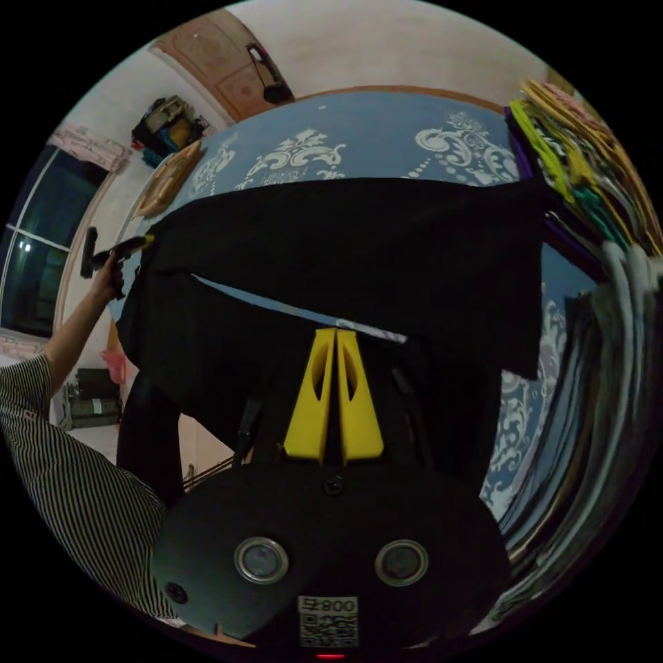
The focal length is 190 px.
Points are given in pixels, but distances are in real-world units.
The distance from point (480, 313) to point (442, 357) is seven centimetres.
The camera is separated from point (489, 358) by nineteen centimetres.
For point (480, 313) versus point (175, 428), the deeper object is point (175, 428).
The distance between the lens and point (442, 357) is twenty centimetres.
The estimated depth of point (239, 329) from the camera is twenty-nine centimetres.
Looking through the camera, point (205, 292) is about thirty-three centimetres away.
Seen from the camera, point (210, 279) lies at a depth of thirty-two centimetres.
